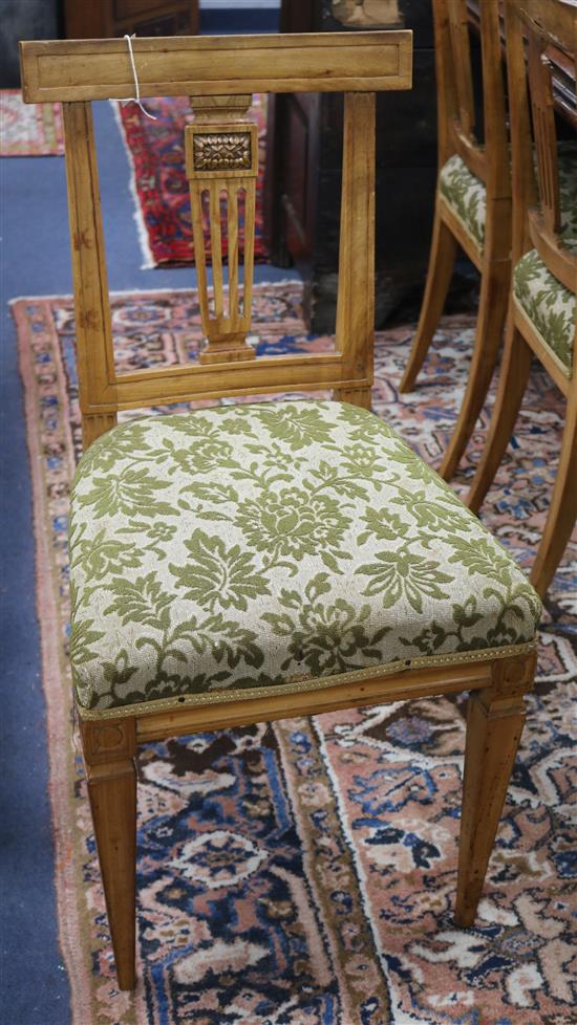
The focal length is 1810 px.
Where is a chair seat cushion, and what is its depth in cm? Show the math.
Position in the image: (274, 558)
Endpoints: (72, 554), (519, 570)
Size in the image = sqrt((519 - 72)^2 + (570 - 554)^2) = 447 px
Physical size ≈ 46.6 cm
Depth = focal length * physical size / size in the image = 1810 * 46.6 / 447 = 188.7 cm
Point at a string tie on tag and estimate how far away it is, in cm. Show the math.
Position in the image: (135, 81)
Endpoints: (127, 34), (151, 120)
Size in the image = sqrt((151 - 127)^2 + (120 - 34)^2) = 89 px
Physical size ≈ 10.0 cm
Depth = focal length * physical size / size in the image = 1810 * 10.0 / 89 = 203.4 cm
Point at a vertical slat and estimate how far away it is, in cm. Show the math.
Position in the image: (87, 260)
Endpoints: (78, 103), (109, 423)
Size in the image = sqrt((109 - 78)^2 + (423 - 103)^2) = 321 px
Physical size ≈ 36.7 cm
Depth = focal length * physical size / size in the image = 1810 * 36.7 / 321 = 206.9 cm
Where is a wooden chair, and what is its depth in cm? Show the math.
Position in the image: (264, 486)
Endpoints: (191, 39), (463, 919)
Size in the image = sqrt((463 - 191)^2 + (919 - 39)^2) = 921 px
Physical size ≈ 98.9 cm
Depth = focal length * physical size / size in the image = 1810 * 98.9 / 921 = 194.4 cm
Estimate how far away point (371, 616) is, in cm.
184.7
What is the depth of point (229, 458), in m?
2.038
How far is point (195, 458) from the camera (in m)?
2.038
